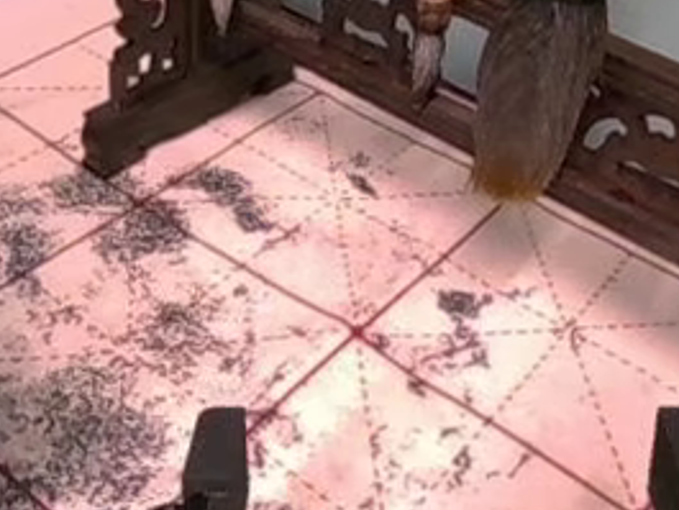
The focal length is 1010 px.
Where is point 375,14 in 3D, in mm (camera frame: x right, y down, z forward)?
(12, -78, 319)

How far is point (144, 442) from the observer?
291 mm

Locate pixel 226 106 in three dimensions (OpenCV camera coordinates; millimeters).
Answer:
(-45, -60, 402)

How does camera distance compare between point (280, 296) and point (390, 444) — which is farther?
point (280, 296)

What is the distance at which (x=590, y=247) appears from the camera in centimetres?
36.2

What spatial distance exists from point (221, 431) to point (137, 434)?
136 millimetres

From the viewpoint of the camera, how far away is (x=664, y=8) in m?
0.366

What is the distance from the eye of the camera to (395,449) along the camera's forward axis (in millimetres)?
294

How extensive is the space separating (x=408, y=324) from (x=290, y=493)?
7.1 centimetres

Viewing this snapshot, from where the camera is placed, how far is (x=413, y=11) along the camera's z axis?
0.302 meters

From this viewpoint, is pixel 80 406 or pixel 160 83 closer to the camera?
pixel 80 406

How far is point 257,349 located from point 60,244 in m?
0.080

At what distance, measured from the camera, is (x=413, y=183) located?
38.2cm

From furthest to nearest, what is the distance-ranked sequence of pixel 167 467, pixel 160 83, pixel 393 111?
1. pixel 160 83
2. pixel 393 111
3. pixel 167 467

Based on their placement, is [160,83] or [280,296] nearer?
[280,296]

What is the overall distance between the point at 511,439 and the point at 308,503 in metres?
0.062

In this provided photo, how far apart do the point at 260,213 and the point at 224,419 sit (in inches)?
7.89

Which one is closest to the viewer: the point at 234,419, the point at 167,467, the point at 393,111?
the point at 234,419

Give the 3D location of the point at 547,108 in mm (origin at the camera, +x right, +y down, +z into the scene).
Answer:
(54, -38, 257)

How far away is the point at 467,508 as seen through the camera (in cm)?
28.2

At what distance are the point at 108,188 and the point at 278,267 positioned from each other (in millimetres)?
72

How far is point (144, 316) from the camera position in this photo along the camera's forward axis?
1.065 ft

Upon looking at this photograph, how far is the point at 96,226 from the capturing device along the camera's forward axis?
1.156 feet
